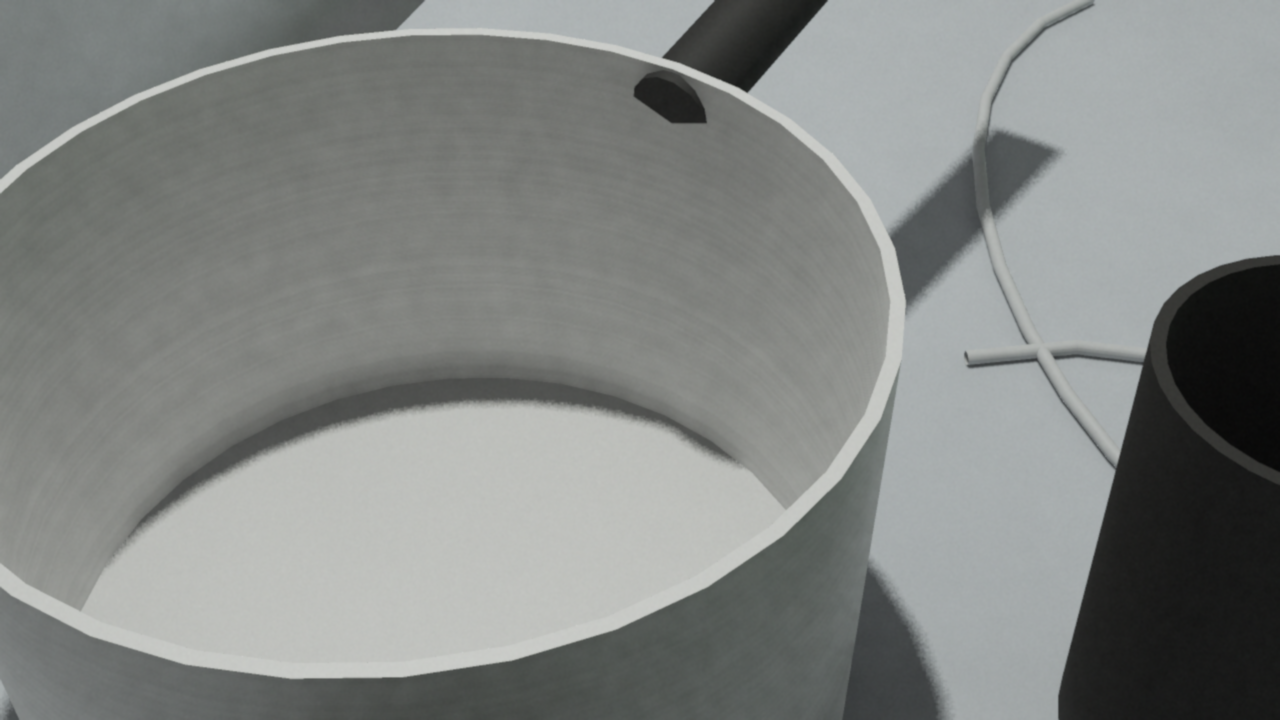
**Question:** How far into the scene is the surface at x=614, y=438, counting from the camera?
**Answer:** Estimated at 458 mm.

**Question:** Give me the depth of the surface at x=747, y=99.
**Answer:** Maybe 383 mm.

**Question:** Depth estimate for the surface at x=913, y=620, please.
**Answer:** Close to 414 mm.

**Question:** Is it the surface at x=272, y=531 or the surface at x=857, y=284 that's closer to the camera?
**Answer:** It looks like the surface at x=857, y=284 is nearer.

